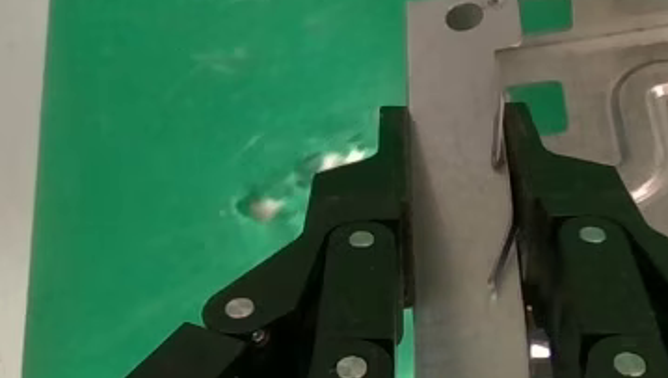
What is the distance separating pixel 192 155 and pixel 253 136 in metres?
0.02

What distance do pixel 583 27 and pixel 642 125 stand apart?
27 millimetres

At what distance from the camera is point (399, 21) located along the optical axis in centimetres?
21.9

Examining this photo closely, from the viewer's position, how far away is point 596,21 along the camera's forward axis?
0.18 m

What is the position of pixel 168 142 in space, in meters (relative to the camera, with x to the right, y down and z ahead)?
(-0.048, -0.014, 0.244)

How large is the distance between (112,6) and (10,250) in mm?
207

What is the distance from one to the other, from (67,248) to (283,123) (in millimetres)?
78

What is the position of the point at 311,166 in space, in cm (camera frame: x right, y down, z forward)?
(-0.6, -0.6, 22.2)

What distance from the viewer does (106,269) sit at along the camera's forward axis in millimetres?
244

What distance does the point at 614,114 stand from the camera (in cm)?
17.5

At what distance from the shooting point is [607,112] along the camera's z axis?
176 mm

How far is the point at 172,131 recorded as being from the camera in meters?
0.24

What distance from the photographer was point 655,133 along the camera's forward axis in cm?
17.2

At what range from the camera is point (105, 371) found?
23.7 cm

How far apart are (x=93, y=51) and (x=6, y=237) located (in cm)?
20.1

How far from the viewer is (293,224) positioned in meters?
0.22

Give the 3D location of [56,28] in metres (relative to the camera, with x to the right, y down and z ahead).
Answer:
(-0.092, -0.054, 0.276)
